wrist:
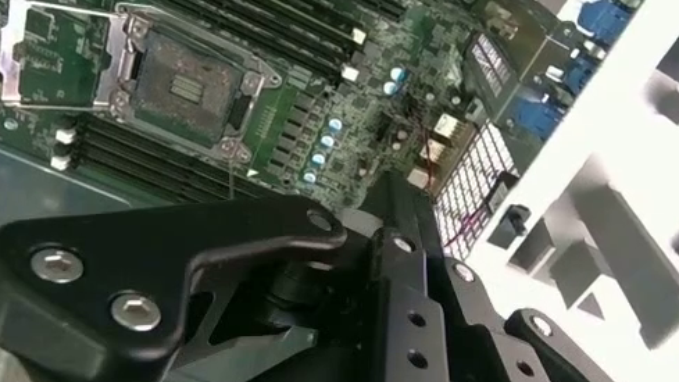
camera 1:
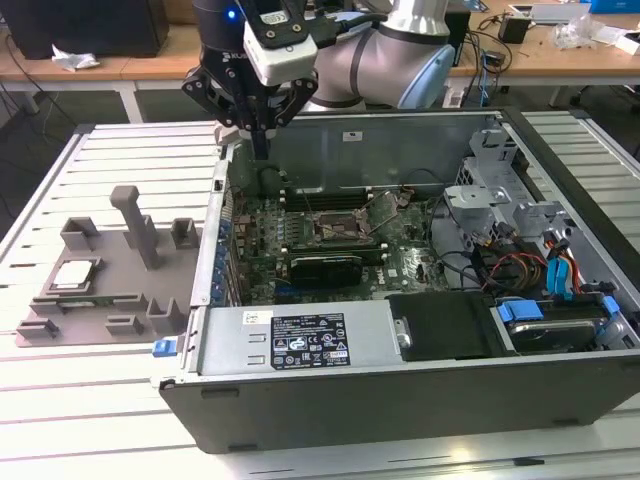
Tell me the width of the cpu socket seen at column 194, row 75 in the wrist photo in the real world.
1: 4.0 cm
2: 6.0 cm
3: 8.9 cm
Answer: 3
